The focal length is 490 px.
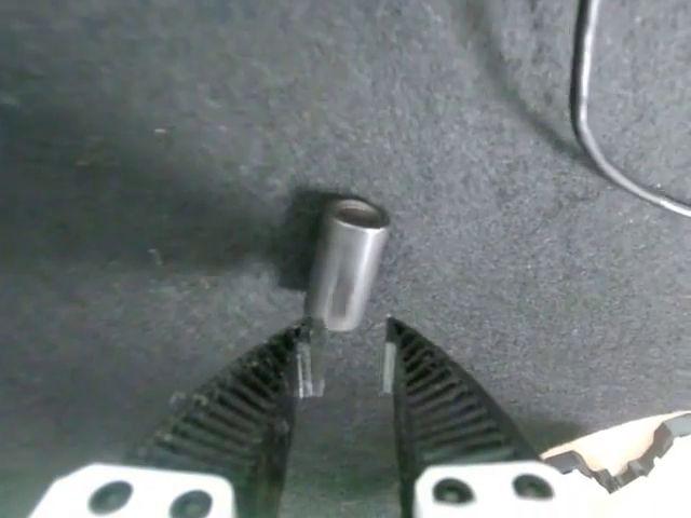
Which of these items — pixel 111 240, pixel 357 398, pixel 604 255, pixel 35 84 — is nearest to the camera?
pixel 35 84

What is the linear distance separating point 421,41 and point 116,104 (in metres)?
0.07

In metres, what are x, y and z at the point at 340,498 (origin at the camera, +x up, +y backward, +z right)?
(-0.102, -0.209, -0.008)

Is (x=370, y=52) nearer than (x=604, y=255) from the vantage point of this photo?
Yes

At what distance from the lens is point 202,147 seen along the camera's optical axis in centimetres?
11.9

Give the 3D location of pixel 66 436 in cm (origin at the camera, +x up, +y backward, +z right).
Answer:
(-6.1, -16.9, -10.1)

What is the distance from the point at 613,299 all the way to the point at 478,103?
0.284 feet

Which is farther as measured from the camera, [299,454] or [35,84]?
[299,454]

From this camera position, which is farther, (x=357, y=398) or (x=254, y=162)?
(x=357, y=398)

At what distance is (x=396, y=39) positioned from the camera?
0.11 meters

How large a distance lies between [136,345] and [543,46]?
0.460 ft

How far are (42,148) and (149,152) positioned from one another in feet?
0.08

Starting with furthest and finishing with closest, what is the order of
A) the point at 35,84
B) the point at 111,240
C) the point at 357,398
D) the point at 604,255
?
the point at 357,398 → the point at 604,255 → the point at 111,240 → the point at 35,84

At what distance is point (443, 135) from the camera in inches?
4.90

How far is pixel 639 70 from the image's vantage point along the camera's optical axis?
0.12m

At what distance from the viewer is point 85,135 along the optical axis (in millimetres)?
115

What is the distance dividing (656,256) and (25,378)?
20.2 centimetres

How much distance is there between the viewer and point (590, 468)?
0.21 meters

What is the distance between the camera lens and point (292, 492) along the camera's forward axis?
20.3 cm

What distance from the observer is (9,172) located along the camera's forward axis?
4.62 inches

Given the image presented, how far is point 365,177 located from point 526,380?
10.4 cm

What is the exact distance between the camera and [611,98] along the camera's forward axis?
0.408ft

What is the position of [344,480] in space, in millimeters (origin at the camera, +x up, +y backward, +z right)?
(-92, -202, -6)
